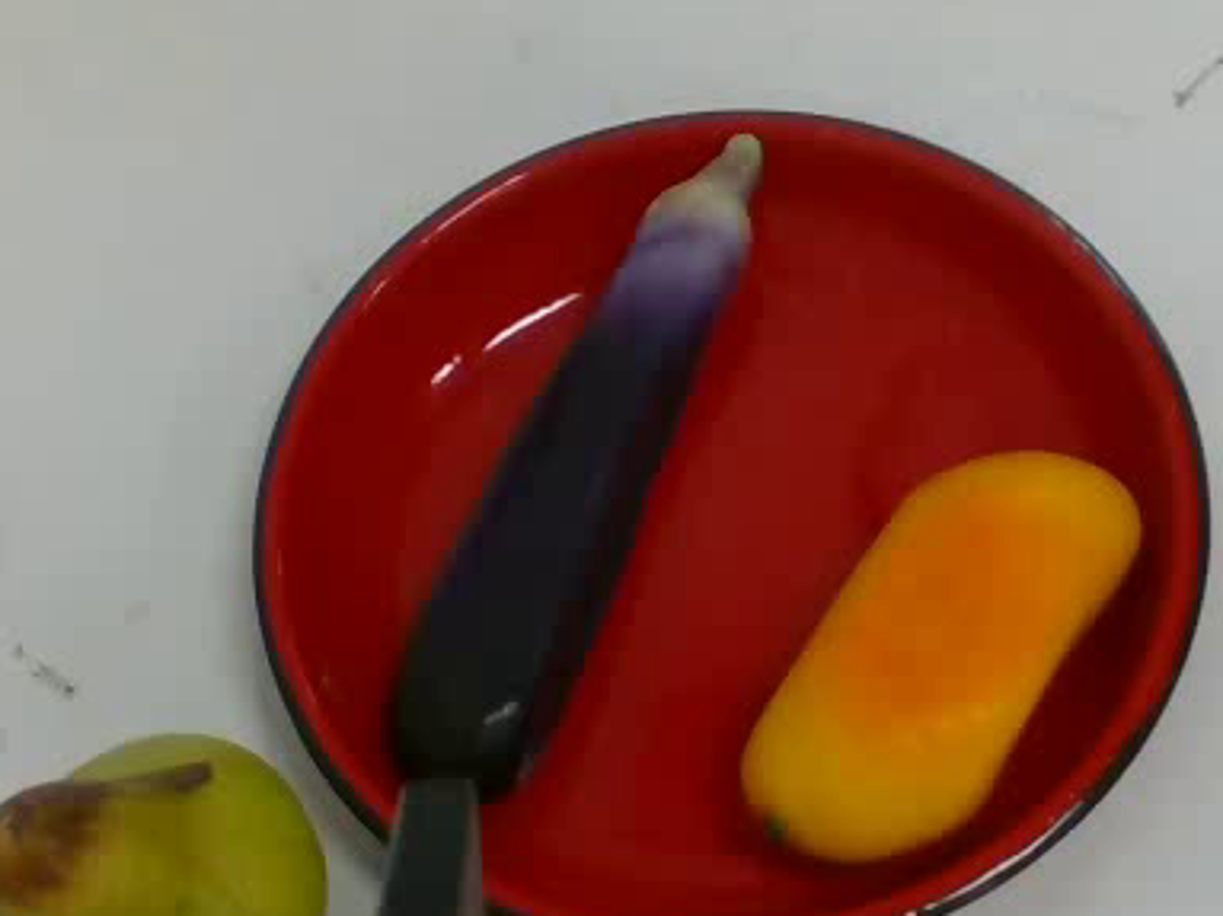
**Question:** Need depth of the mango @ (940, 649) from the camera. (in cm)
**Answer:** I'd say 44.2 centimeters.

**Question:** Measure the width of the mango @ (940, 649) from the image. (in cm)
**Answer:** Just about 5.3 centimeters.

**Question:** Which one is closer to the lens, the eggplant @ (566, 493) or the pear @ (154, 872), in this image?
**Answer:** The pear.

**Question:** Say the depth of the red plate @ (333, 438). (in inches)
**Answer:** Somewhere near 19.5 inches.

